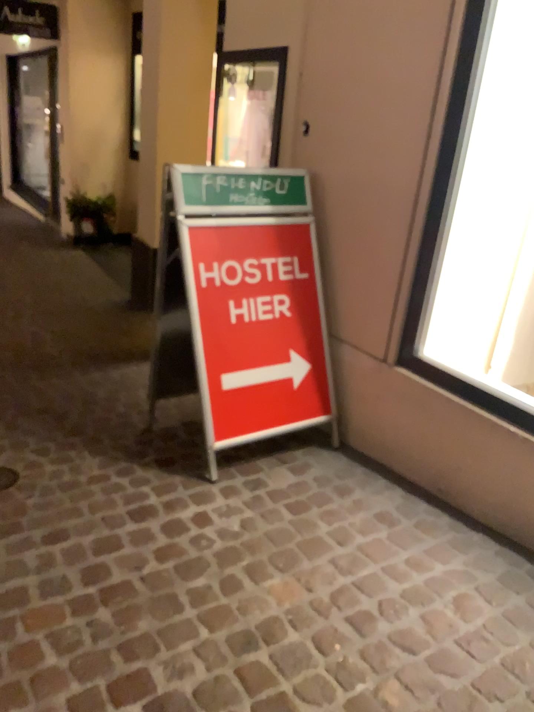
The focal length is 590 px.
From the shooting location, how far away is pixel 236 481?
228 cm

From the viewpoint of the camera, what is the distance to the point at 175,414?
9.16ft

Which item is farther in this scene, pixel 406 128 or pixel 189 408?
pixel 189 408

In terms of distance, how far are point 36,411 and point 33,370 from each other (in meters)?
0.55

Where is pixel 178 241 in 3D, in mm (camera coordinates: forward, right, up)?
(2221, -328, 397)

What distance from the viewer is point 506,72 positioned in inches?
81.1

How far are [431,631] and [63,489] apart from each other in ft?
4.37

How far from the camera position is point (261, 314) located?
2.38 metres

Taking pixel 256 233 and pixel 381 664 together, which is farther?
pixel 256 233

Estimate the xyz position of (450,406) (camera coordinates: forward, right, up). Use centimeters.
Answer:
(210, 65, -20)

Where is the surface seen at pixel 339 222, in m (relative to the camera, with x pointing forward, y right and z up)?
(2.46, 0.30, 0.52)

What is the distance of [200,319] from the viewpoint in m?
2.21

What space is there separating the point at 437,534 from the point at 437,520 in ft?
0.26

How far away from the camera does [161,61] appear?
4.16 metres

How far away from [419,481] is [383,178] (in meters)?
1.16

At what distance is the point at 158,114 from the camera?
4.29 m

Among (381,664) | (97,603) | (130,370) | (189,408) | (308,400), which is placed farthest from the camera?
(130,370)

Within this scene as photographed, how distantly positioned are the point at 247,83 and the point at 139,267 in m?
1.91

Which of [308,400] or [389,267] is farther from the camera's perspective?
[308,400]

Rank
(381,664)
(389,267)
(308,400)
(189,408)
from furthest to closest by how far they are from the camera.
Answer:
1. (189,408)
2. (308,400)
3. (389,267)
4. (381,664)

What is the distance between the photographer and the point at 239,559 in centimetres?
183

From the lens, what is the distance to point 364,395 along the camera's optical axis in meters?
2.48

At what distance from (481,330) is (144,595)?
1.66 m
